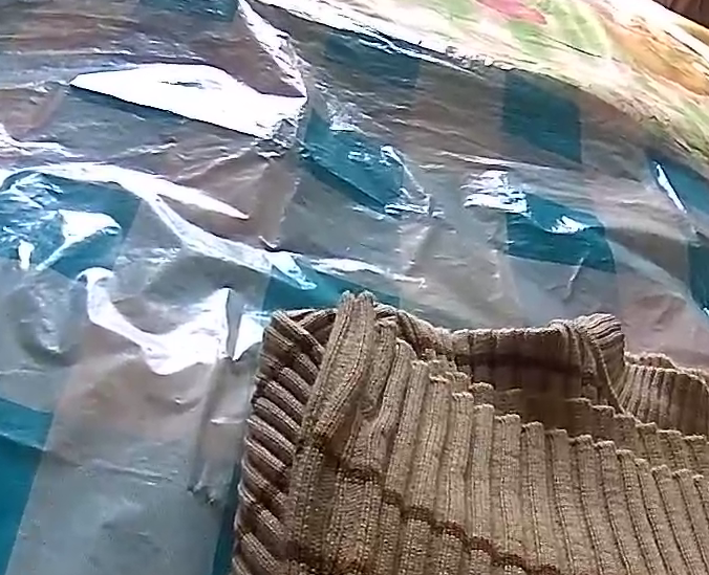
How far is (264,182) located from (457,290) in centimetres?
9.5

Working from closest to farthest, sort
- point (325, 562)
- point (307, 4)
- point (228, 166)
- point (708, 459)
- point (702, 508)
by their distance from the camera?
point (325, 562) → point (702, 508) → point (708, 459) → point (228, 166) → point (307, 4)

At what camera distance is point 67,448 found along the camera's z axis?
0.202 metres

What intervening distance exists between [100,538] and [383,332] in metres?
0.116

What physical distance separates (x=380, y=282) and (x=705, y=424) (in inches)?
5.80

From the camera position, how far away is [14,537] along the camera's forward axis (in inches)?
6.99

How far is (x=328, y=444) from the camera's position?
20.2 centimetres

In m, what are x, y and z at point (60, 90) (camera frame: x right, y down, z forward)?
(-0.133, -0.095, 0.334)

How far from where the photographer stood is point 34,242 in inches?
10.09

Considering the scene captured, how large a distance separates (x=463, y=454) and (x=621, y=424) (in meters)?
0.084

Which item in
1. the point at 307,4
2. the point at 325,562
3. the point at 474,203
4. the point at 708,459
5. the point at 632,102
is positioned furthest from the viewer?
the point at 632,102

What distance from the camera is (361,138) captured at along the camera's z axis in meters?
0.401

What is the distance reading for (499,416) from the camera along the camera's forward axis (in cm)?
26.0

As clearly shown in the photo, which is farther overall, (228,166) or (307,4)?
(307,4)

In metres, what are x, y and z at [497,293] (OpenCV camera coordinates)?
(0.063, 0.002, 0.346)

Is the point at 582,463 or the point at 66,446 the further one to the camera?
the point at 582,463

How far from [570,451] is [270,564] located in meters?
0.122

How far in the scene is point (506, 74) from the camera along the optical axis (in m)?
0.487

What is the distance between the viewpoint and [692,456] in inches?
11.05

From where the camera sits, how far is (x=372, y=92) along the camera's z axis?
0.432 meters

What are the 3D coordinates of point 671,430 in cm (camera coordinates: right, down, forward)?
(12.4, 5.3, 28.5)

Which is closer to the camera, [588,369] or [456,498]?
[456,498]

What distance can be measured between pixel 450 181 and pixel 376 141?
44 millimetres
